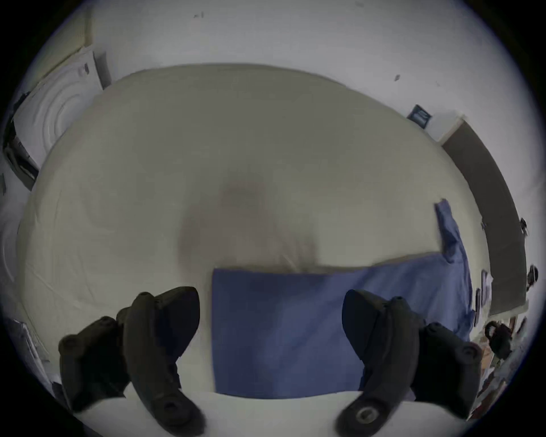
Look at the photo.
The estimated depth of pixel (234, 123) from the camera is 243 millimetres.
The z-distance from the camera to pixel (296, 353) is 123 millimetres.
Given pixel (330, 185) and pixel (352, 270), the farther one from the lens is pixel (330, 185).
